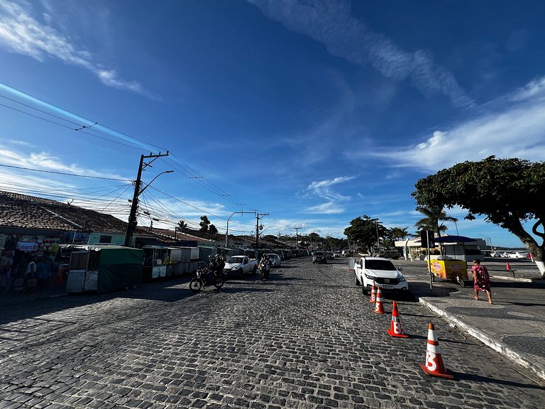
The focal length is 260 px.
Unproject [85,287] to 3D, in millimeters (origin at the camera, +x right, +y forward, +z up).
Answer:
(-8730, 12062, -3893)

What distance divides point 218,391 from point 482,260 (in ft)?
165

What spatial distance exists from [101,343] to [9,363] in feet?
4.67

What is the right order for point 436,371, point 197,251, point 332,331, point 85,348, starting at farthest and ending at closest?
point 197,251
point 332,331
point 85,348
point 436,371

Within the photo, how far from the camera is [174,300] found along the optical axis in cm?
1088

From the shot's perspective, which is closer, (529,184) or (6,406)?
(6,406)

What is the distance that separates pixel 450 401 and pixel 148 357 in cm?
495

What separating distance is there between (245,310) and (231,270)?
10.5 metres

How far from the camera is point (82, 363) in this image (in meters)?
4.68

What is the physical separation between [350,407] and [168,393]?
2506 millimetres

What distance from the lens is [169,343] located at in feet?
18.5

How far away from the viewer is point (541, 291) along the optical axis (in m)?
12.3

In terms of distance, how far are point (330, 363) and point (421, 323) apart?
4.29 meters

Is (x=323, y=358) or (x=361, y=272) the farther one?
(x=361, y=272)

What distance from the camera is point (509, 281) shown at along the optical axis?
16359 mm

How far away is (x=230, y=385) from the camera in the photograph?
3.89 meters

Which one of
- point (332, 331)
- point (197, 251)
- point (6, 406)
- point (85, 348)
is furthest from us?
point (197, 251)

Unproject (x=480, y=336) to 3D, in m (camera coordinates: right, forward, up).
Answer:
(4.85, 6.02, -3.07)

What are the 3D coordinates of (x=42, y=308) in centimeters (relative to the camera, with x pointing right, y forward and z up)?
(-827, 928, -373)

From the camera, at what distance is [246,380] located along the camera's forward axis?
4043mm

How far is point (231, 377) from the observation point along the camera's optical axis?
4.16 meters

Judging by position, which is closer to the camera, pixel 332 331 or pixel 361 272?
pixel 332 331

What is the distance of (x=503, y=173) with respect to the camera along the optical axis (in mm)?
13750
